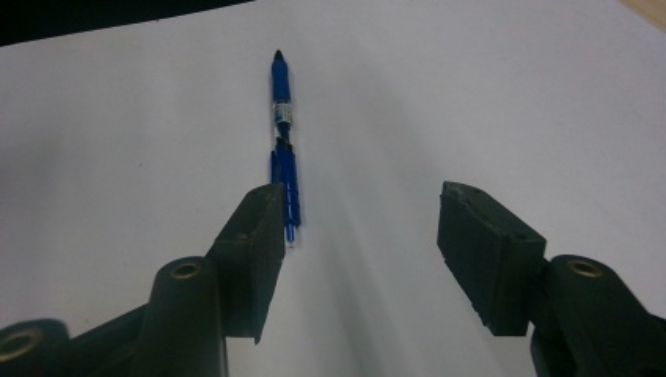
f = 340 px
**Question:** dist the surface at (570, 151) to the pen near (283, 148) in centimetres?
**Answer:** roughly 16.7 centimetres

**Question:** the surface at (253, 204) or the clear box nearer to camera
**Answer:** no clear box in view

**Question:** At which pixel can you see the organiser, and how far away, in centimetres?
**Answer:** can't see any organiser

